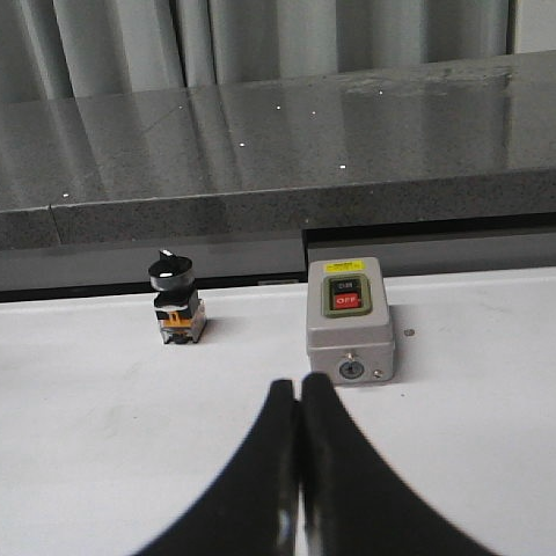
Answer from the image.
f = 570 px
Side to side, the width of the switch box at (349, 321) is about 2.1 in.
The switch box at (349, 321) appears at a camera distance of 14.9 in.
